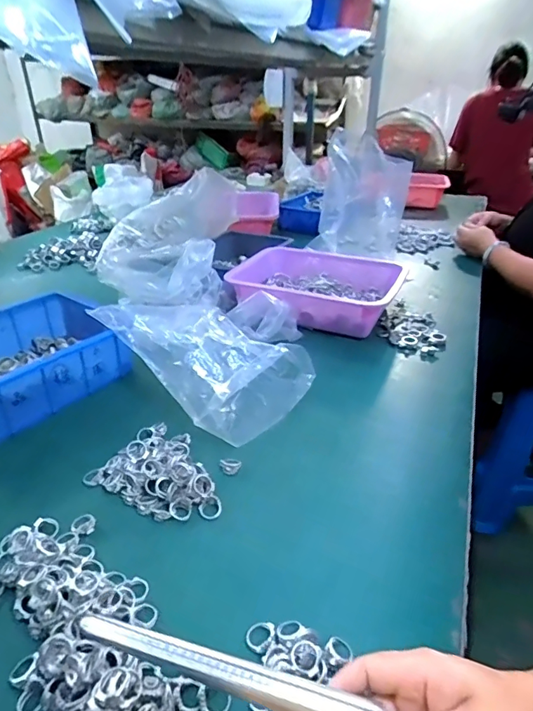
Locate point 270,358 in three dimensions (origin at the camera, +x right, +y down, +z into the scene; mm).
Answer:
(5, 4, 595)

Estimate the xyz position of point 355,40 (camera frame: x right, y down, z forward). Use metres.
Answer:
(0.180, -0.636, 0.923)

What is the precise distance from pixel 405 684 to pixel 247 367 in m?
0.38

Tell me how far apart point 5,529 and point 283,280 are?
0.65 meters

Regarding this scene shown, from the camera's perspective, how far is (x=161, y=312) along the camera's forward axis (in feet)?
2.33

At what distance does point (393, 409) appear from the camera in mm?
627

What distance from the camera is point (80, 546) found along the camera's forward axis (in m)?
0.42

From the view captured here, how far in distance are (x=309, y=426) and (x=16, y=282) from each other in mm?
775

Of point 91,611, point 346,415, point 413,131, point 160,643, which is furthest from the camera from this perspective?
point 413,131

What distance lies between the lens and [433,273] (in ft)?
3.21

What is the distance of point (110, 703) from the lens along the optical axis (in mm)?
293

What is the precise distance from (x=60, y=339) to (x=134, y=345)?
0.22 m

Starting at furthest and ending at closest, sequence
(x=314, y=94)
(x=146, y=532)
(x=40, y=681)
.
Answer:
(x=314, y=94) > (x=146, y=532) > (x=40, y=681)

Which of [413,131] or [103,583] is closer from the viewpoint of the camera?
[103,583]

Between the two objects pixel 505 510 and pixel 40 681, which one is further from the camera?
pixel 505 510

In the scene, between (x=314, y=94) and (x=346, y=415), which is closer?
(x=346, y=415)

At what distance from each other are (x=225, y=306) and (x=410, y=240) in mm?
516

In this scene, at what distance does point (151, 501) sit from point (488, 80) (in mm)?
1335

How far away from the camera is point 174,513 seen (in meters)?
0.46

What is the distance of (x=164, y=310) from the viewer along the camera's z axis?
2.353 ft

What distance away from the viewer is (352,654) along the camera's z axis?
1.136 feet

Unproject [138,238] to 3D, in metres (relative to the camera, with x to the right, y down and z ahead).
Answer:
(-0.306, -0.279, 1.086)

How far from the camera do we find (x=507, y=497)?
1.14 meters
